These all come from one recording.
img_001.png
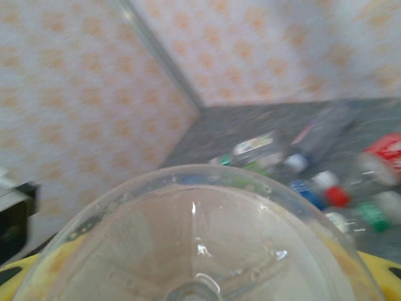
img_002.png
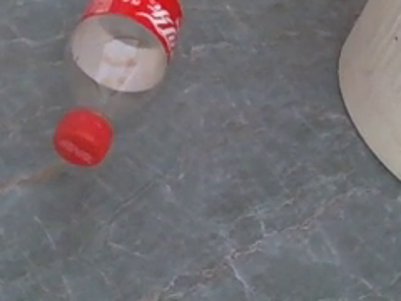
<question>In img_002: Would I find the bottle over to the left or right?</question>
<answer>Left</answer>
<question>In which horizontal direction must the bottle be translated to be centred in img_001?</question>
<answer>Left</answer>
